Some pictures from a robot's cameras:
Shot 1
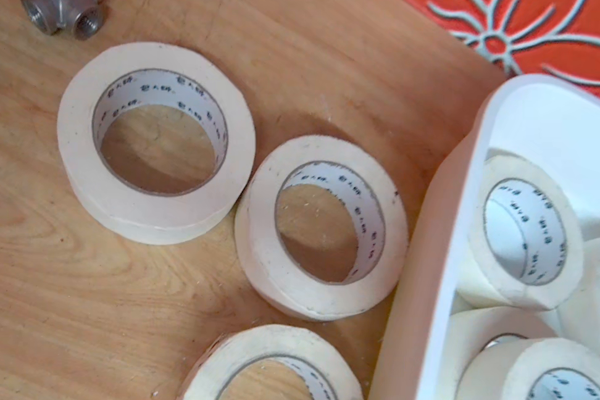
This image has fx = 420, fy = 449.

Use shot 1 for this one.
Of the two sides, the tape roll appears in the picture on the left.
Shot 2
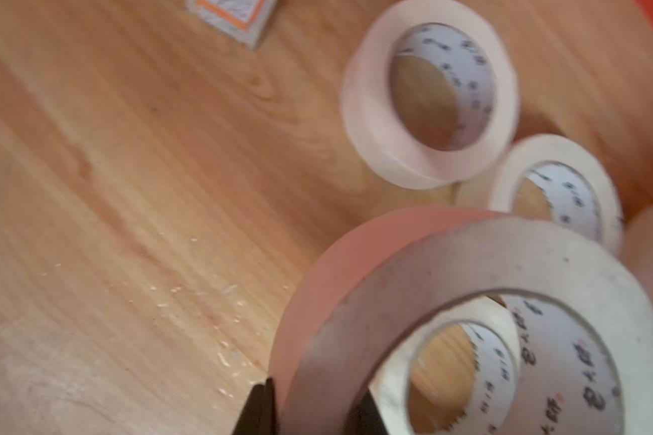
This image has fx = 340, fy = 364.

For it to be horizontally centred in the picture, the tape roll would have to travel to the left.
